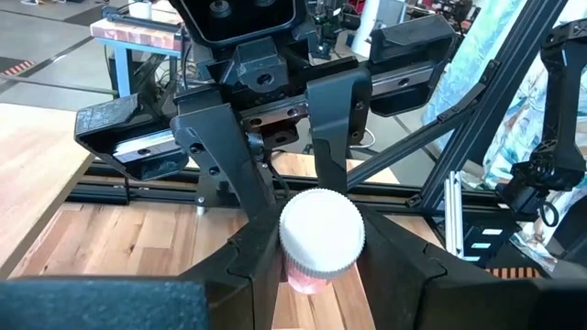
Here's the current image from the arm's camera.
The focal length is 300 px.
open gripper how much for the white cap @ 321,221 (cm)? 2.6 centimeters
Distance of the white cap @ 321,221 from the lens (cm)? 9.0 centimeters
